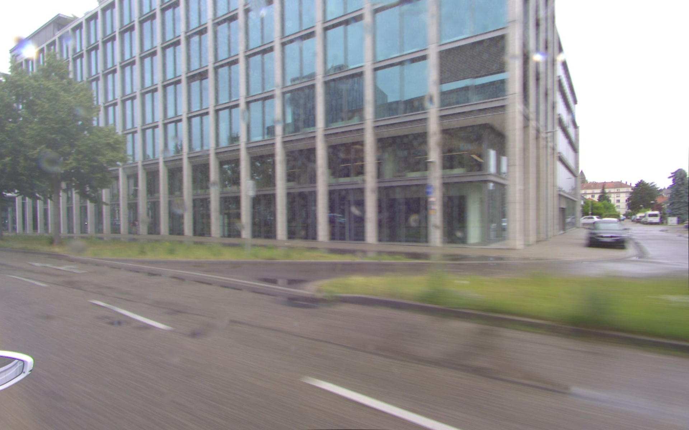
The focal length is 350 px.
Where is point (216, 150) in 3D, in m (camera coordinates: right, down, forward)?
(-10.87, -5.77, 29.82)

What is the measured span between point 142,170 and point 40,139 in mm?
17570

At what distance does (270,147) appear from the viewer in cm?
2667

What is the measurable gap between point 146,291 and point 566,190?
42.7 metres

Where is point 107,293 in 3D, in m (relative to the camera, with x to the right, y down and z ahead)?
(-5.13, 1.50, 7.63)

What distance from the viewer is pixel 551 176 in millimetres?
26876

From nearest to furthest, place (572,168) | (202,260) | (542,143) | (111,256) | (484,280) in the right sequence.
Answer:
(484,280)
(202,260)
(111,256)
(542,143)
(572,168)

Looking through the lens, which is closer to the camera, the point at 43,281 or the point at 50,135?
the point at 43,281

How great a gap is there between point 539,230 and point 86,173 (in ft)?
97.2

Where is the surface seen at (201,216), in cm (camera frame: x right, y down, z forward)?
(-1512, -48, 3721)

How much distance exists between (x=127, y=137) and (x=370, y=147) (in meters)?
14.6

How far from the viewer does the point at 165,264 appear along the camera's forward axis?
12709 millimetres

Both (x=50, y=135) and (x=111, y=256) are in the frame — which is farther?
(x=50, y=135)

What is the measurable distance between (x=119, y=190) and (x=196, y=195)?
1525 centimetres

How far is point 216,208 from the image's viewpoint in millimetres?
29917

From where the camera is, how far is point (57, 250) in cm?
1678

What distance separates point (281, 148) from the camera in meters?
25.8

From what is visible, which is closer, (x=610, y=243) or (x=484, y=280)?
(x=484, y=280)

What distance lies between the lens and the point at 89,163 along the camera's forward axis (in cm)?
1978

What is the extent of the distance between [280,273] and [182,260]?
5387 mm

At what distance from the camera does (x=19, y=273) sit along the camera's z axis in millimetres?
10476

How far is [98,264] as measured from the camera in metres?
12.8

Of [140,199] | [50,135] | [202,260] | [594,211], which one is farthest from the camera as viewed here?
[594,211]
